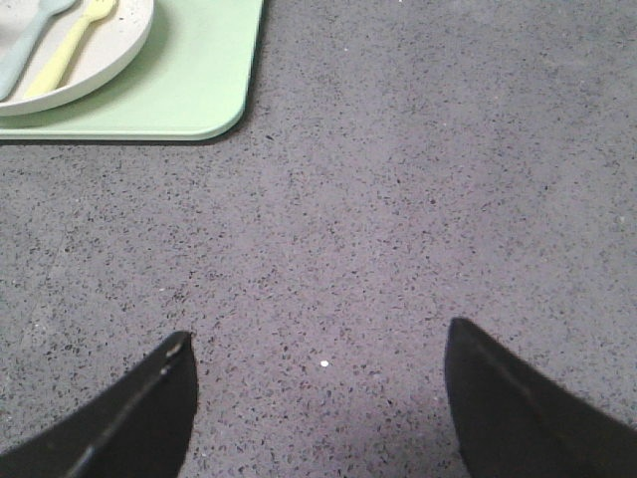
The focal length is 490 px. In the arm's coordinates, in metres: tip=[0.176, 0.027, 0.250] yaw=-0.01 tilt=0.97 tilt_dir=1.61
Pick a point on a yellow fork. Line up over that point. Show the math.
Yellow fork: at (69, 45)
Spot straight below the gripper: (354, 468)
Gap right in the picture ≈ -0.218 m
Gap up in the picture ≈ 0.322 m
Picture right, in the arm's axes = (cos(yaw), sin(yaw)) = (cos(-0.01), sin(-0.01)) = (1.000, -0.010)
Picture up, in the arm's axes = (-sin(yaw), cos(yaw)) = (0.010, 1.000)
Move = gap right × picture right + gap up × picture up = -0.218 × (1.000, -0.010) + 0.322 × (0.010, 1.000) = (-0.215, 0.324) m
New position = tip + move = (0.176, 0.027) + (-0.215, 0.324) = (-0.039, 0.351) m
Distance to move = √((-0.215)² + 0.324²) = 0.389 m
Lined up before moving (within 0.02 m)? 0.389 ≥ 0.02, so no
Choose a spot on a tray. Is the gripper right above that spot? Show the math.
Tray: at (190, 90)
Spot straight below the gripper: (354, 468)
Gap right in the picture ≈ -0.111 m
Gap up in the picture ≈ 0.267 m
Picture right, in the arm's axes = (cos(yaw), sin(yaw)) = (cos(-0.01), sin(-0.01)) = (1.000, -0.010)
Picture up, in the arm's axes = (-sin(yaw), cos(yaw)) = (0.010, 1.000)
Move = gap right × picture right + gap up × picture up = -0.111 × (1.000, -0.010) + 0.267 × (0.010, 1.000) = (-0.108, 0.268) m
New position = tip + move = (0.176, 0.027) + (-0.108, 0.268) = (0.068, 0.295) m
Distance to move = √((-0.108)² + 0.268²) = 0.289 m
Lined up (within 0.02 m)? 0.289 ≥ 0.02, so no
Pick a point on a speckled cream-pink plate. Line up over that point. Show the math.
Speckled cream-pink plate: at (110, 45)
Spot straight below the gripper: (354, 468)
Gap right in the picture ≈ -0.186 m
Gap up in the picture ≈ 0.328 m
Picture right, in the arm's axes = (cos(yaw), sin(yaw)) = (cos(-0.01), sin(-0.01)) = (1.000, -0.010)
Picture up, in the arm's axes = (-sin(yaw), cos(yaw)) = (0.010, 1.000)
Move = gap right × picture right + gap up × picture up = -0.186 × (1.000, -0.010) + 0.328 × (0.010, 1.000) = (-0.183, 0.330) m
New position = tip + move = (0.176, 0.027) + (-0.183, 0.330) = (-0.007, 0.357) m
Distance to move = √((-0.183)² + 0.330²) = 0.377 m
Lined up before moving (within 0.02 m)? 0.377 ≥ 0.02, so no
